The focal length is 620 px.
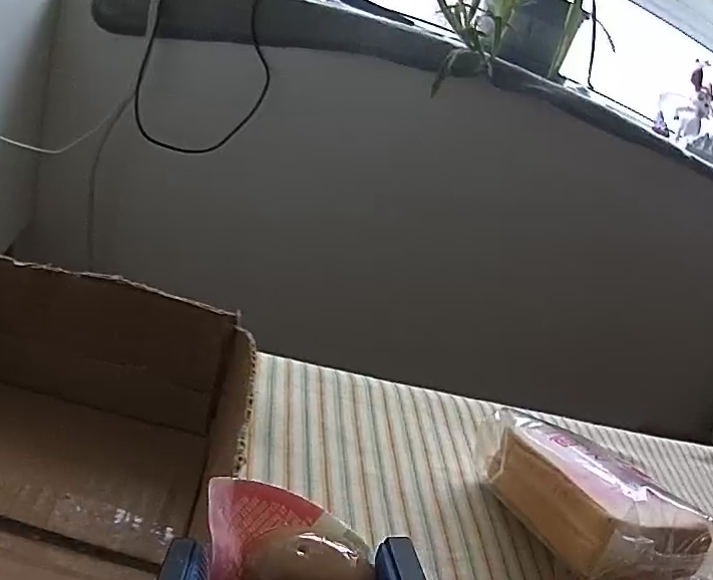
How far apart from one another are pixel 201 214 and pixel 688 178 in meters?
0.64

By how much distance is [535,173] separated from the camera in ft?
2.38

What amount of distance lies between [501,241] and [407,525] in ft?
1.77

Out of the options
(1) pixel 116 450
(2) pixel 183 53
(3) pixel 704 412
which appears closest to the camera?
(1) pixel 116 450

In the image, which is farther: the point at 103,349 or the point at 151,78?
the point at 151,78

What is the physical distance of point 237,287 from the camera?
73.7cm

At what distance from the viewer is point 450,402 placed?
14.52 inches

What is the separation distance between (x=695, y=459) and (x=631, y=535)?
244 mm

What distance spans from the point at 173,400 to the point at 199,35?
0.48 m

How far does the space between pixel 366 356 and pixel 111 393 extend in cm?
55.7

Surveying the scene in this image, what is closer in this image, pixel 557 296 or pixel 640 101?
pixel 557 296

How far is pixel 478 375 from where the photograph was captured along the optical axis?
0.84 m

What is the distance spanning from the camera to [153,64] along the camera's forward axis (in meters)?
0.62

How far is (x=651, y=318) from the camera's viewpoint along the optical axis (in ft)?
2.75

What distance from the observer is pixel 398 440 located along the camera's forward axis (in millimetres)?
321

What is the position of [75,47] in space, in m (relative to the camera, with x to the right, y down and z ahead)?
(-0.295, -0.278, 0.593)

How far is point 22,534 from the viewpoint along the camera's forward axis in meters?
0.19

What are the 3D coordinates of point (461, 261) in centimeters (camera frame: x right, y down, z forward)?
(13.1, -3.7, 76.2)

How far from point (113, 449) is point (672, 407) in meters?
0.94

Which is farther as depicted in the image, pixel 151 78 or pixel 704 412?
pixel 704 412

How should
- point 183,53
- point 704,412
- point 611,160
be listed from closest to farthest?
point 183,53 → point 611,160 → point 704,412

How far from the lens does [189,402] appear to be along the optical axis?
0.27 meters

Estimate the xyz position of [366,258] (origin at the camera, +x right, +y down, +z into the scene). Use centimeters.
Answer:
(1.2, -3.8, 74.5)
